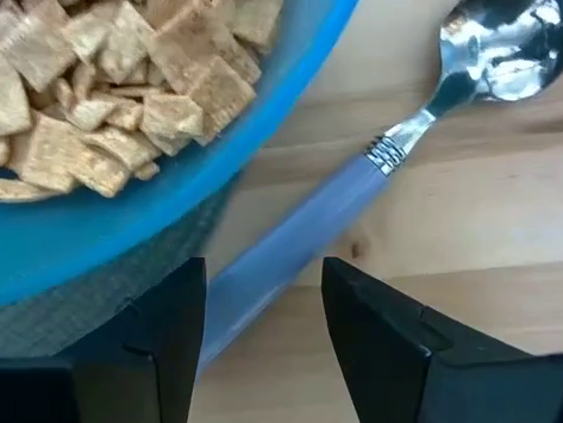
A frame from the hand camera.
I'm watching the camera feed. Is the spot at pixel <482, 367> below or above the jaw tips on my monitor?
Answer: Below.
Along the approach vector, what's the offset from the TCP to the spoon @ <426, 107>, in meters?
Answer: ~0.027 meters.
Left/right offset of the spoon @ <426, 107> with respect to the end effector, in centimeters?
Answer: Right 4.8 centimeters.
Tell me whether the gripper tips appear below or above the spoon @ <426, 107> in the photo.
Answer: Below.
